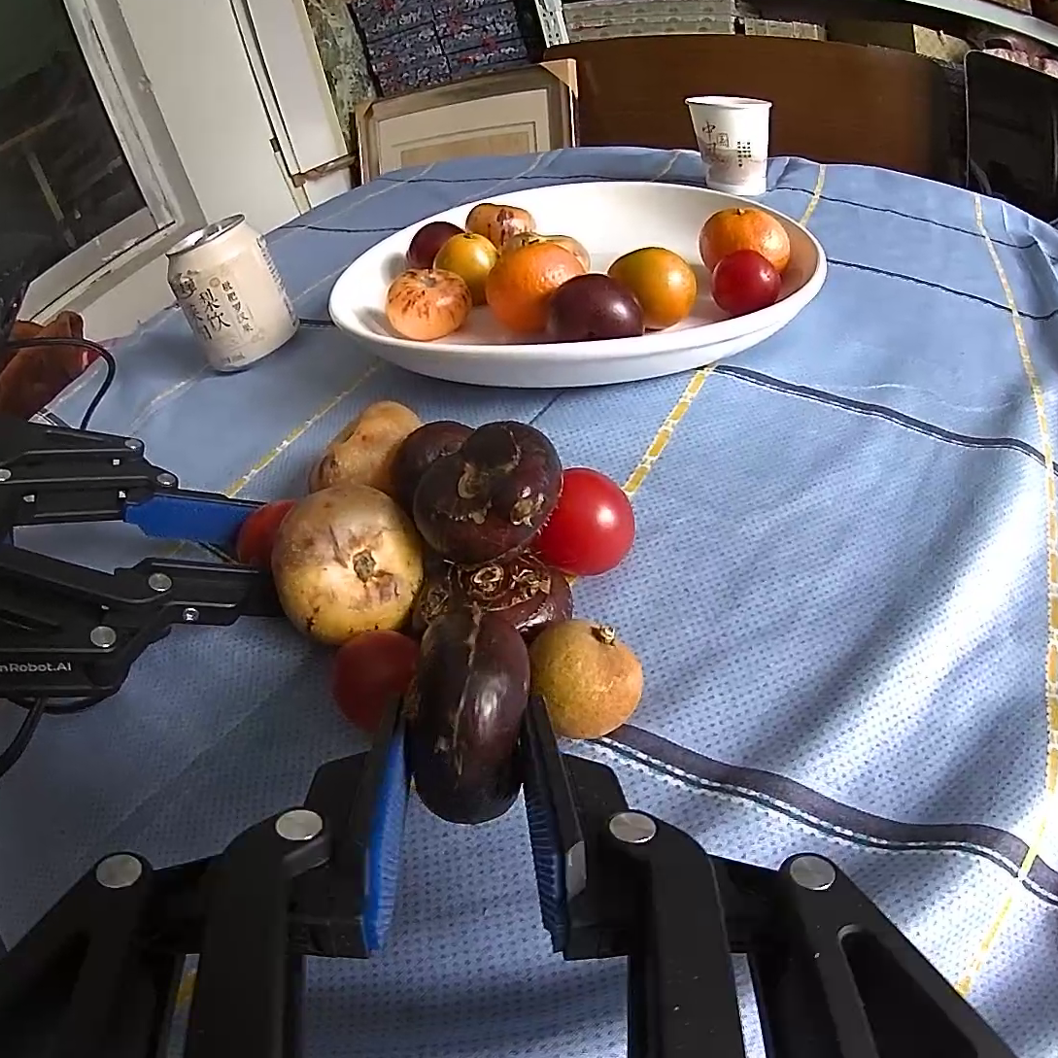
- In a nearest-first ordering of the dark purple fruit at (x=465, y=699) and the paper cup by distance from the camera, would placing the paper cup first be wrong or correct?
1: wrong
2: correct
- 1
- If the photo is revealed on screen with a downward wipe, which of the dark purple fruit at (x=465, y=699) or the paper cup shows up first?
1: the dark purple fruit
2: the paper cup
- 2
- With the camera looking straight north, which compass direction, east or west, leads from the paper cup toward the dark purple fruit at (x=465, y=699)?
1: east
2: west
- 2
- Scanning the picture right to left like Arabic text, which would you reach first, the paper cup or the red tomato at (x=374, y=665)?
1: the red tomato
2: the paper cup
- 2
- If a cord tied at the lens exactly reached the paper cup, would it be too short for the dark purple fruit at (x=465, y=699)?
1: yes
2: no
- 2
